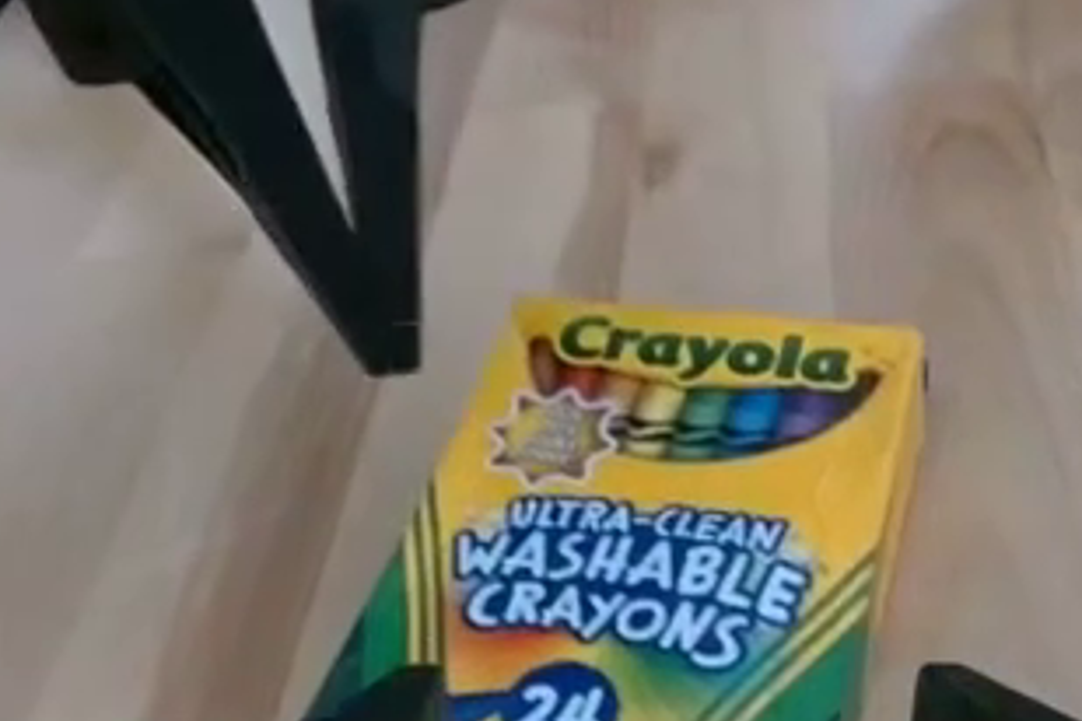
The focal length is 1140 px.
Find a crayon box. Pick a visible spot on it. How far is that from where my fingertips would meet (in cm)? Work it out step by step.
Where the fingertips would meet: pixel (678, 706), depth ≈ 10.9 cm
Crayon box: pixel (635, 582), depth ≈ 16.5 cm
Ahead = object depth - fingertip depth = 16.5 - 10.9 = 5.6 cm
Right of the fingertips ≈ -0.1 cm
Down from the fingertips ≈ -0.8 cm
Total distance = √(ahead² + right² + down²) = √(5.6² + (-0.1)² + (-0.8)²) = 5.7 cm
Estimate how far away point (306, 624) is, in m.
0.202
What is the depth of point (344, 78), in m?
0.163
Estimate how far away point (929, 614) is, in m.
0.184
